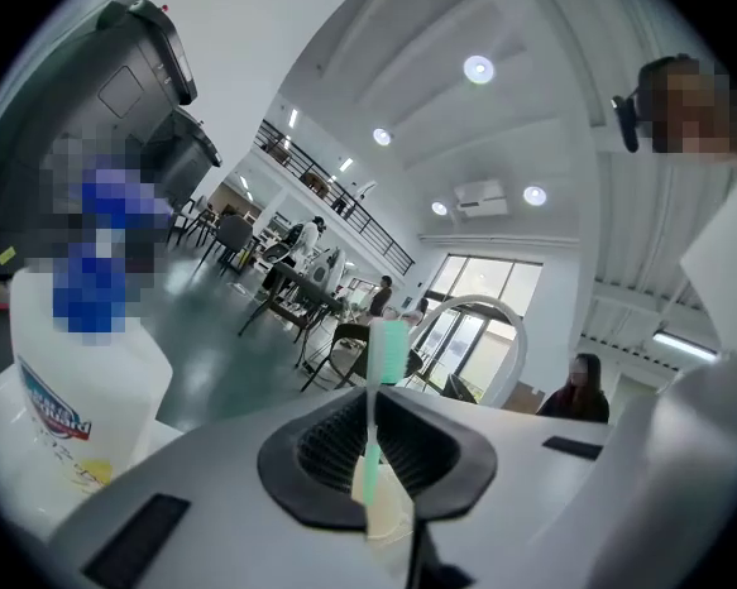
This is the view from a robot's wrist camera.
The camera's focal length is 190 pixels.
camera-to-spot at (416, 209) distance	7.0 m
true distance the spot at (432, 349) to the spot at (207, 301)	5.4 m
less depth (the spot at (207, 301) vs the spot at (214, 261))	The spot at (207, 301)
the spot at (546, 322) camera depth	3.2 m
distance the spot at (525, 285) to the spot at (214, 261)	6.9 m
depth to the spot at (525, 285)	4.2 m
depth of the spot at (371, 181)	6.3 m
